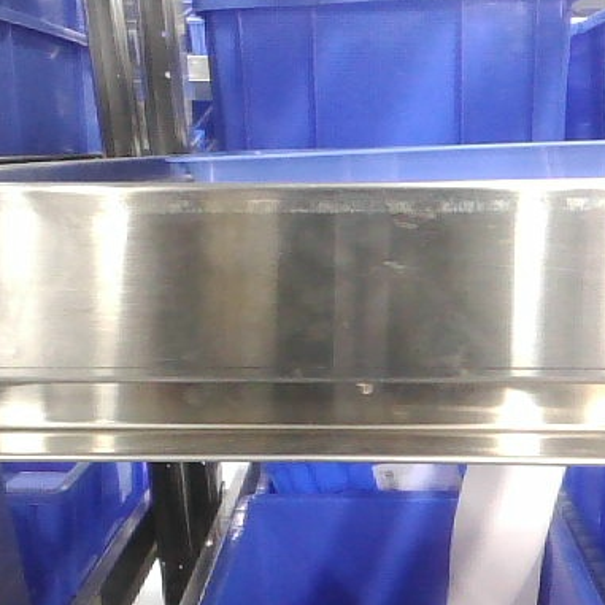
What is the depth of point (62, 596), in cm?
96.1
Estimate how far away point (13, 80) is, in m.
0.850
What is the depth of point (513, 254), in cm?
26.0
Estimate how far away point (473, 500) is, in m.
0.865
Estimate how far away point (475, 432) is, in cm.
30.8
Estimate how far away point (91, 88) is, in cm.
102.4
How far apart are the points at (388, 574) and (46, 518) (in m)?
0.413
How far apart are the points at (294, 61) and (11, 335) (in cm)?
53.9
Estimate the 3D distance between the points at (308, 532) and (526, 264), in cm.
68.4
